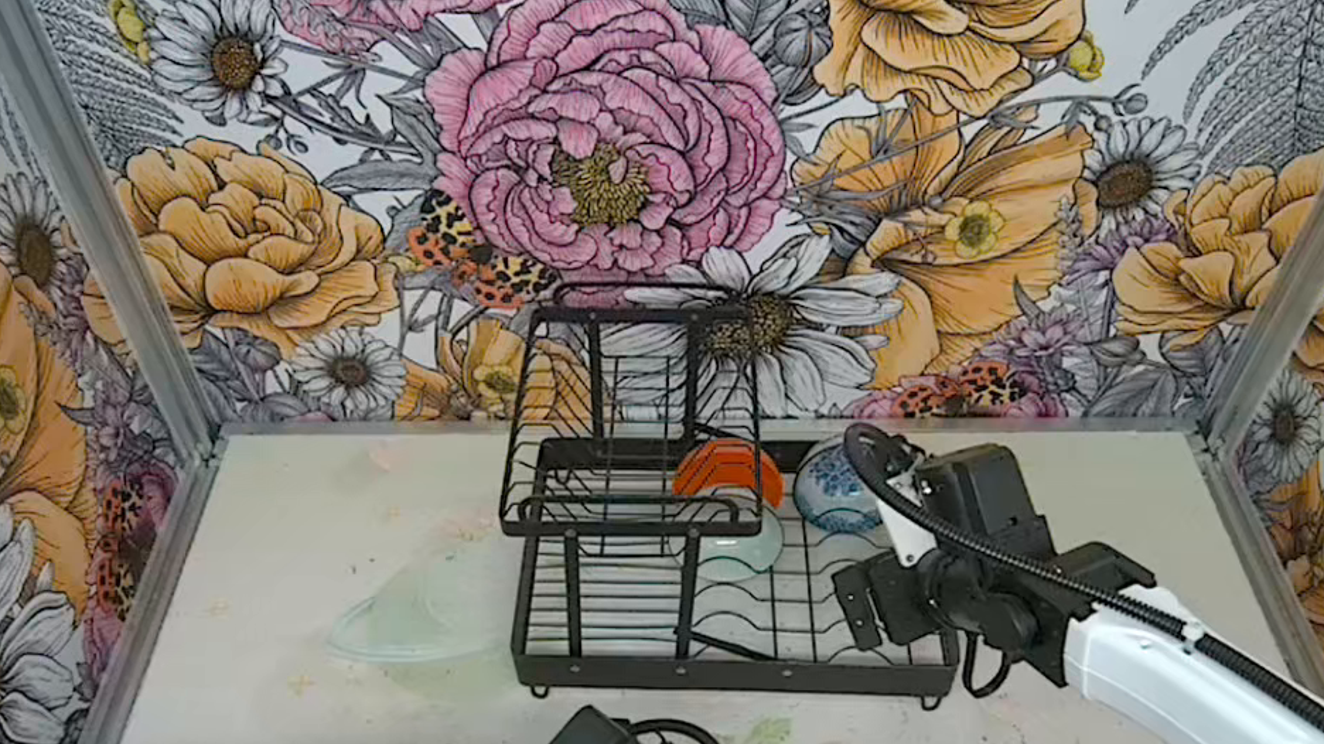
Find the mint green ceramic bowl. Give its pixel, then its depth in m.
(730, 559), 1.087 m
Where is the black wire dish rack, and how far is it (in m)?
(671, 531), 0.825 m
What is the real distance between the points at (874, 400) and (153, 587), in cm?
83.2
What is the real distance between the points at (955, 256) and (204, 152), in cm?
74.3
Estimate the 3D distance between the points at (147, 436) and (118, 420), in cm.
6.6
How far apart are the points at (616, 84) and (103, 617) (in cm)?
72.6
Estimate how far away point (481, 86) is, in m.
0.969
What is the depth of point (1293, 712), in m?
0.514
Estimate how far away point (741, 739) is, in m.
0.988
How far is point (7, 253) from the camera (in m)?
0.920
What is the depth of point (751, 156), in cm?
102.6
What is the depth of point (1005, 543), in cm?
68.4
